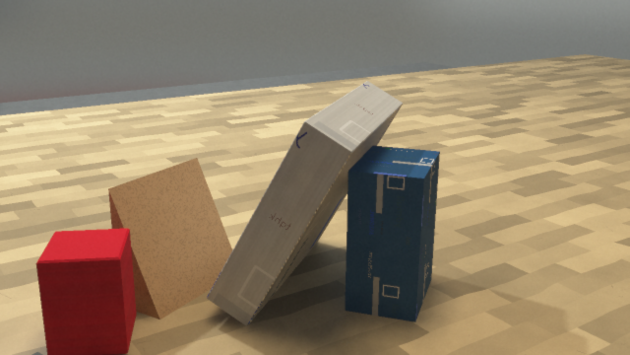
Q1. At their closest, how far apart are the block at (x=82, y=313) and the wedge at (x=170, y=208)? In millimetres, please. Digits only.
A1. 4

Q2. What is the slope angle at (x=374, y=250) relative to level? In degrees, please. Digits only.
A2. 90

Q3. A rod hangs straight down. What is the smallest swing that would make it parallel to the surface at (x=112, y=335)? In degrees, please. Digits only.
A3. 0

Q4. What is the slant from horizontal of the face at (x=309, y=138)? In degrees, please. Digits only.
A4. 90

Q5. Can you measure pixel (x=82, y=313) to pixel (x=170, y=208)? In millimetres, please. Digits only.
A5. 102

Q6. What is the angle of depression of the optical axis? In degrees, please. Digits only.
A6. 17

